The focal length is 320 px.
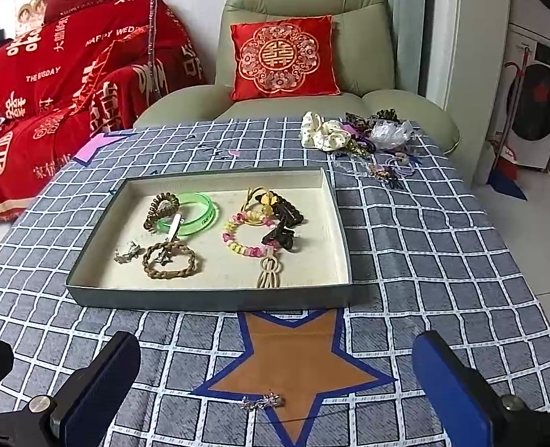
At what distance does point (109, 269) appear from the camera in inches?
13.48

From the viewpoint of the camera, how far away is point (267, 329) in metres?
0.283

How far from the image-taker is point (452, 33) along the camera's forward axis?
97.4 cm

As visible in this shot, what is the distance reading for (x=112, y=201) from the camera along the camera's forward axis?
0.399 meters

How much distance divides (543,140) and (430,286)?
6.483 feet

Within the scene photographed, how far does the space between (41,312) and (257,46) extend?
3.822 feet

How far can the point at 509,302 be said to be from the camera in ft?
0.931

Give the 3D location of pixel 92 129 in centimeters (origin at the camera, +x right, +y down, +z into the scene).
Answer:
(-67.5, -35.9, 102.8)

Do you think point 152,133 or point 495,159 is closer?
point 152,133

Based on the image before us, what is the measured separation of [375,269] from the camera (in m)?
0.334

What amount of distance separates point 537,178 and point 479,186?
62.2cm

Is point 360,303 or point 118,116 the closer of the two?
point 360,303

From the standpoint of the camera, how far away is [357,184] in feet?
1.496

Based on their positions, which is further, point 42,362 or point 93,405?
point 42,362

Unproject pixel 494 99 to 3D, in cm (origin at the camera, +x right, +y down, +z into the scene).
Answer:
(97.2, -56.9, 112.0)

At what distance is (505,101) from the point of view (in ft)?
4.062

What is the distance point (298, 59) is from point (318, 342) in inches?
43.46
